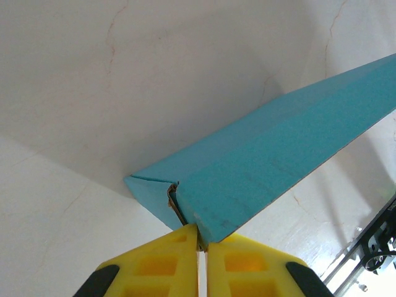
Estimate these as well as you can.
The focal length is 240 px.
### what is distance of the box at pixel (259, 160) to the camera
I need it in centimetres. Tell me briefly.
Roughly 9.7 centimetres.

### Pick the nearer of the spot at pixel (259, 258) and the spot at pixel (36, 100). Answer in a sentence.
The spot at pixel (259, 258) is nearer the lens.

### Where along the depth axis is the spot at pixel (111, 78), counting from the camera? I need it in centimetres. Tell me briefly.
Somewhere near 20.2 centimetres.

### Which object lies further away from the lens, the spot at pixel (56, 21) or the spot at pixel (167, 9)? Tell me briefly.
Farther: the spot at pixel (167, 9)

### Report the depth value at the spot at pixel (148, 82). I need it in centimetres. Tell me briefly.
Roughly 21.5 centimetres.

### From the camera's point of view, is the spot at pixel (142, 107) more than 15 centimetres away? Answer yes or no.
yes

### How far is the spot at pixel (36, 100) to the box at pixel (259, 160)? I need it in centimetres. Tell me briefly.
17.1 centimetres or so.

